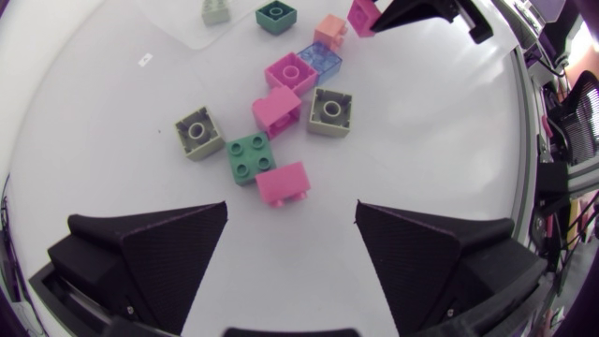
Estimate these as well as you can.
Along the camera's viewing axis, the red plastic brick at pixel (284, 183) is 5.2 inches out.
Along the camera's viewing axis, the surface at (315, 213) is 6.2 inches out.
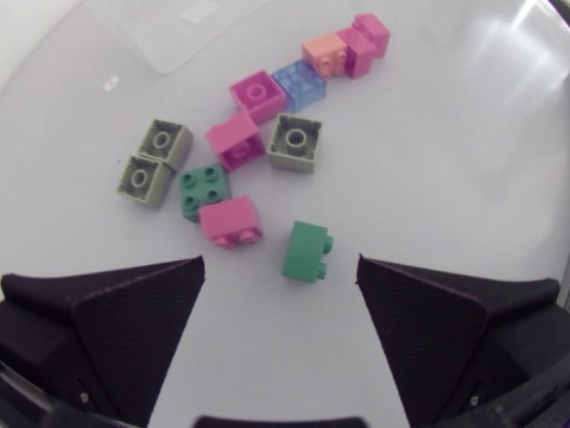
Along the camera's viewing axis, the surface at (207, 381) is 6.3 inches out.
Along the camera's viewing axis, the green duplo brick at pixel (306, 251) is 5.7 inches out.
